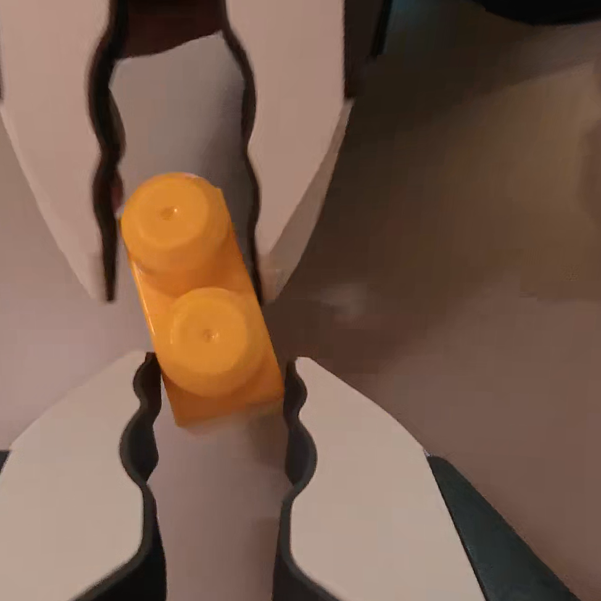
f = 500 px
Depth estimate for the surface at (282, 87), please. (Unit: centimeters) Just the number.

13.1

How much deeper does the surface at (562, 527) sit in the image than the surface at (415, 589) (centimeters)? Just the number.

11.9

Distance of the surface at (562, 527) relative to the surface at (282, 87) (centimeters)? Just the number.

17.4

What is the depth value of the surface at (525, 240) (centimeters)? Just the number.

22.6

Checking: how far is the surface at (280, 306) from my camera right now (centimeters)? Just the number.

21.4

